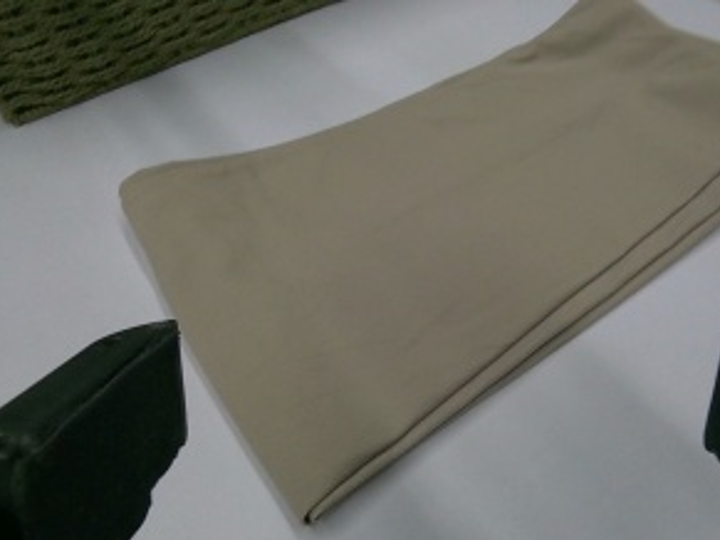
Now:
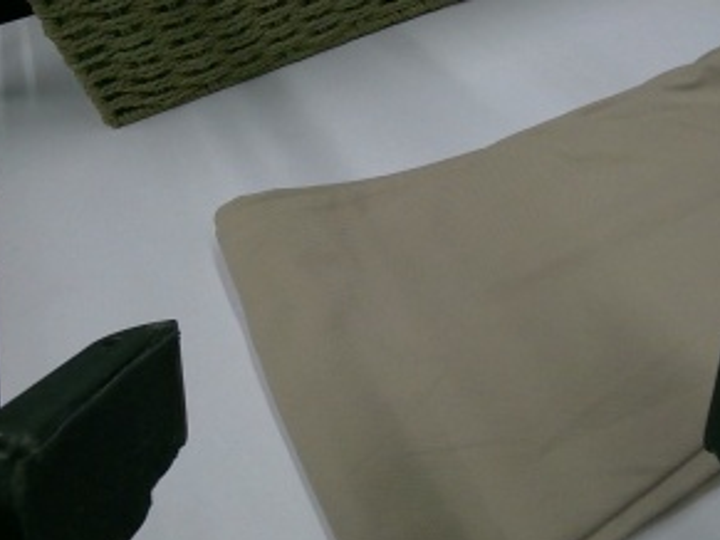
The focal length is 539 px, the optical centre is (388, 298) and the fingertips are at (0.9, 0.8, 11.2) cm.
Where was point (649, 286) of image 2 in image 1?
[494, 214]
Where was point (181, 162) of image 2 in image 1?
[85, 151]
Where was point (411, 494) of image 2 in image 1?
[302, 390]
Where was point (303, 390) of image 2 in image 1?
[206, 323]
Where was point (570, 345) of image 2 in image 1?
[431, 264]
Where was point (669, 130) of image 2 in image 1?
[510, 94]
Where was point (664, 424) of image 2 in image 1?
[505, 313]
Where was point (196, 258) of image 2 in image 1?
[104, 231]
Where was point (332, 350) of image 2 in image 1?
[230, 288]
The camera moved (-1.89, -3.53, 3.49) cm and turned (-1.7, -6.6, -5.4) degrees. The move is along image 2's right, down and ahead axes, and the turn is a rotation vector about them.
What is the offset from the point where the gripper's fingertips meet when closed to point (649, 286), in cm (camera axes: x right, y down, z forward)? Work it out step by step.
Match in image 1: (494, 214)
Lens distortion: small
Without the rotation = (494, 214) rotated by (1.7, 6.6, 5.4) degrees = (569, 208)
Shift in x = 569 − 649 = -80 px
Pixels from centre = 569 − 388 = 181 px
Depth = (focal length × move right − pixels from centre × move ahead) ÷ shift = (539 × (-1.89) − 181 × 3.49) ÷ (-80) = (-1018.71 − 631.69) ÷ (-80) = -1650.4 ÷ (-80) = 20.6 cm
Right of the camera = (x − centre x) × depth ÷ focal length = (649 − 388) × 20.6 ÷ 539 = 10.0 cm
Down from the camera = (y − centre y) × depth ÷ focal length = (286 − 298) × 20.6 ÷ 539 = -0.5 cm
From the fingertips = (right, down, depth) − fingertips = (10.0, -0.5, 20.6) − (0.9, 0.8, 11.2) = (9.1, -1.3, 9.4) cm
Between the fingers? no
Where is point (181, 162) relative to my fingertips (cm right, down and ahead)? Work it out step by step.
Match in image 1: (85, 151)
Lens distortion: small
Without the rotation = (85, 151) rotated by (1.7, 6.6, 5.4) degrees = (175, 118)
Shift in y = 118 − 162 = -44 px
Pixels from centre = 118 − 298 = -180 px
Depth = (focal length × move down − pixels from centre × move ahead) ÷ shift = (539 × (-3.53) − (-180) × 3.49) ÷ (-44) = (-1902.67 − (-628.2)) ÷ (-44) = -1274.47 ÷ (-44) = 29.0 cm
Right of the camera = (x − centre x) × depth ÷ focal length = (181 − 388) × 29.0 ÷ 539 = -11.1 cm
Down from the camera = (y − centre y) × depth ÷ focal length = (162 − 298) × 29.0 ÷ 539 = -7.3 cm
From the fingertips = (right, down, depth) − fingertips = (-11.1, -7.3, 29.0) − (0.9, 0.8, 11.2) = (-12.0, -8.1, 17.8) cm
Between the fingers? no
